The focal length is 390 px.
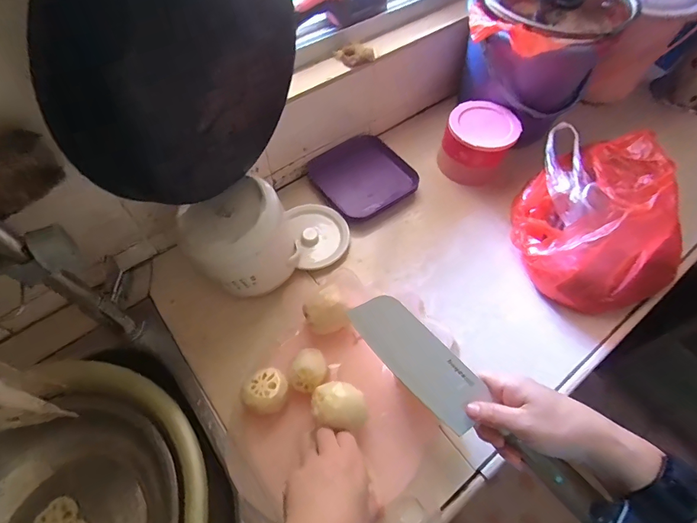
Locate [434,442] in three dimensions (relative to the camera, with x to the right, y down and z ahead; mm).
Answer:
(98, 205, 443)

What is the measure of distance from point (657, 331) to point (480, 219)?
830 mm

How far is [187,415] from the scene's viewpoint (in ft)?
1.542

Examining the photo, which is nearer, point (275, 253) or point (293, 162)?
point (275, 253)

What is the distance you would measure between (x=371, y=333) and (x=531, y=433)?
0.164 metres

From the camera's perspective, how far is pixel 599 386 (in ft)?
4.336

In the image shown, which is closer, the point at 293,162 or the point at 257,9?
the point at 257,9

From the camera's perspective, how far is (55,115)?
0.274 m

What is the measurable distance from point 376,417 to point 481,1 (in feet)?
1.955

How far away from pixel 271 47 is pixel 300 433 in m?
0.407

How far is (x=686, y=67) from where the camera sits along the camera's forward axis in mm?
769

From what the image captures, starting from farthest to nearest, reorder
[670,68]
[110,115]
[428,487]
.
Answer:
[670,68] → [428,487] → [110,115]

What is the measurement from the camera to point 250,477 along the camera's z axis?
0.422 metres

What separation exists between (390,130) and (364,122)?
0.366 ft

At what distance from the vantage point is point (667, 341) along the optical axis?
1084 mm

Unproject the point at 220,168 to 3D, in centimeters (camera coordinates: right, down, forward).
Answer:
(-12.7, -9.2, 38.9)

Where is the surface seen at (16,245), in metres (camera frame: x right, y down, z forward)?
(-0.284, -0.014, 0.335)

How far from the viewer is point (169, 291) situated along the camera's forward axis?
0.542m

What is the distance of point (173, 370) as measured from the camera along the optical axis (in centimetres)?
49.2

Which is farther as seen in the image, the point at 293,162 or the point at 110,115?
the point at 293,162

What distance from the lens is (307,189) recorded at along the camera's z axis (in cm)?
65.5

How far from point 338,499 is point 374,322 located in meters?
0.158

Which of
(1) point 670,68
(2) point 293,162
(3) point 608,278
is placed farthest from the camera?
(1) point 670,68
